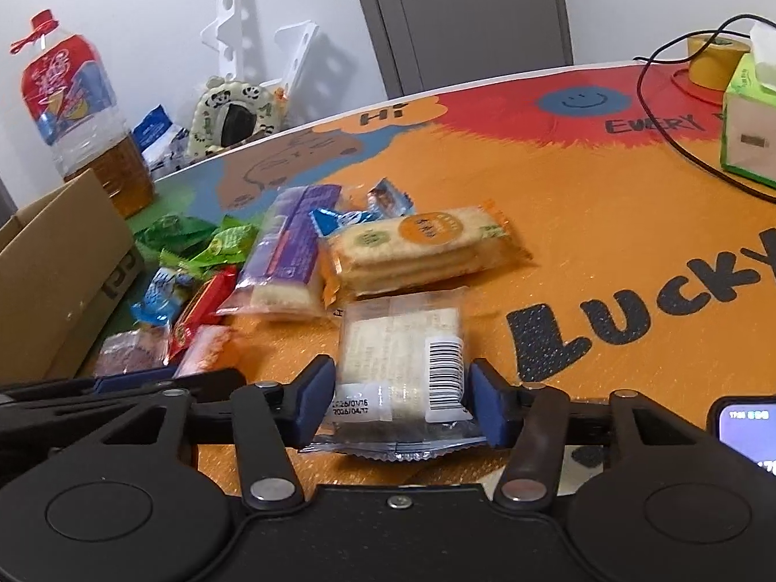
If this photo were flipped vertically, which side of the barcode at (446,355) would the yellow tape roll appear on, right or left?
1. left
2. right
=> 2
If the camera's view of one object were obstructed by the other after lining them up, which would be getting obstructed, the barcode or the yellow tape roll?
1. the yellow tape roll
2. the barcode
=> 1
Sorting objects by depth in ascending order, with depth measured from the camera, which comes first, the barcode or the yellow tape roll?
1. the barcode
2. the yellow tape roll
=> 1
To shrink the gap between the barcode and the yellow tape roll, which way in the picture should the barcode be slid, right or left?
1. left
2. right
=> 2
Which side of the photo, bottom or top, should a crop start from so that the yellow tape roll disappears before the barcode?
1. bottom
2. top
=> 2
